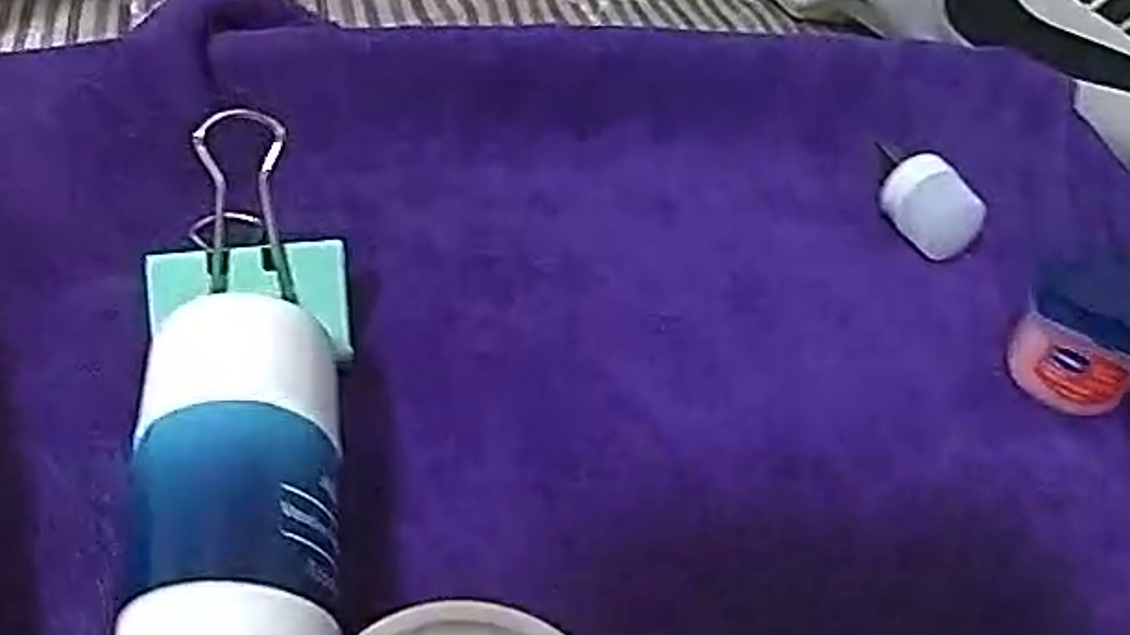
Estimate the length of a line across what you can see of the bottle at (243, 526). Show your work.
Physical size ≈ 3.3 cm
Endpoints: (128, 516), (336, 535)
Apparent size = √((336 - 128)² + (535 - 516)²) = 209 px
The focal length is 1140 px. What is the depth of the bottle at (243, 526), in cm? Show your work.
Depth = focal length × physical size / apparent size = 1140 × 3.3 / 209 = 18.0 cm
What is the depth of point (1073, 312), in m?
0.243
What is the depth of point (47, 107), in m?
0.243
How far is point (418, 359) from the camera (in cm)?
24.3
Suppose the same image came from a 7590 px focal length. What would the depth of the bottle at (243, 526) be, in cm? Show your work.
Depth = focal length × physical size / apparent size = 7590 × 3.3 / 209 = 119.8 cm
